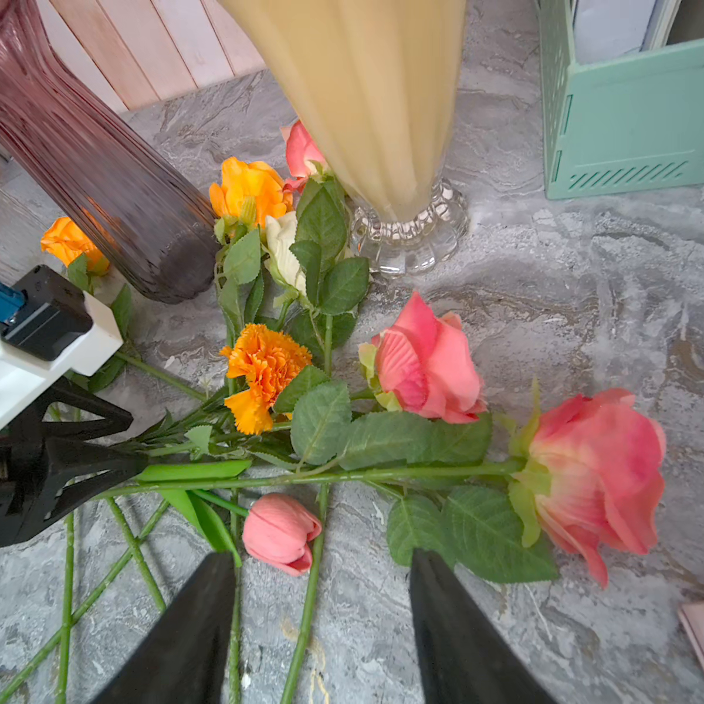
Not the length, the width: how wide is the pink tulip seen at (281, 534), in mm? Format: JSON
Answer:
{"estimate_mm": 39}
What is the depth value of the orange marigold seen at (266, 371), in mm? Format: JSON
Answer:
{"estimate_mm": 243}
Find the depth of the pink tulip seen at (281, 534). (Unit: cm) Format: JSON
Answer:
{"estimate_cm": 22.9}
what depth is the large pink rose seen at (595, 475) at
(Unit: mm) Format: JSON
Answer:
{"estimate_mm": 153}
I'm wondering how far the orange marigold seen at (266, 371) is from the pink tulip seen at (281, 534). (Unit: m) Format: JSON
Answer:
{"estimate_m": 0.089}
